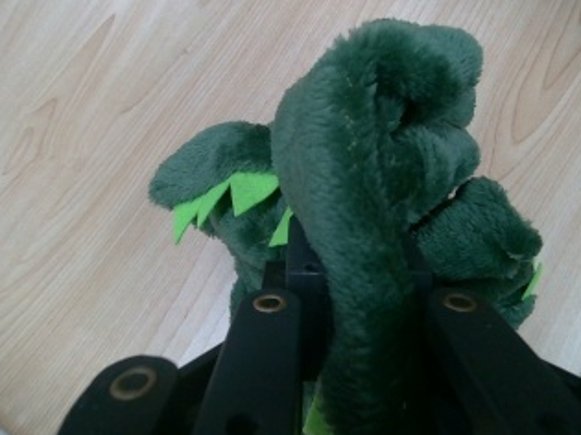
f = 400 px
(1) how far is it the light green felt spikes located at (249, 190) to the spot at (198, 312)
A) 26.0 cm
B) 14.0 cm
C) 7.6 cm
D) 4.1 cm
Solution: B
(2) distance from camera to the spot at (107, 214)?
A) 15.5 cm
B) 25.4 cm
Solution: B
(3) From where the camera is, is the light green felt spikes located at (249, 190) the more distant one compared to the spot at (533, 137)?
A) Yes
B) No
Solution: B
(4) Estimate depth: the spot at (185, 61).
A) 12.8 cm
B) 55.4 cm
C) 26.6 cm
Solution: C
(5) distance camera the spot at (375, 247)
A) 14.2 cm
B) 8.0 cm
Solution: B
(6) Let me know the depth of the spot at (198, 312).
A) 7.2 cm
B) 13.0 cm
C) 42.8 cm
D) 23.6 cm
Solution: D
(7) Which one's further back, the spot at (358, 358) or the spot at (559, 214)?
A) the spot at (559, 214)
B) the spot at (358, 358)
Solution: A
(8) Checking: how far is the spot at (185, 61) from the spot at (358, 358)?
A) 24.4 cm
B) 49.4 cm
Solution: A
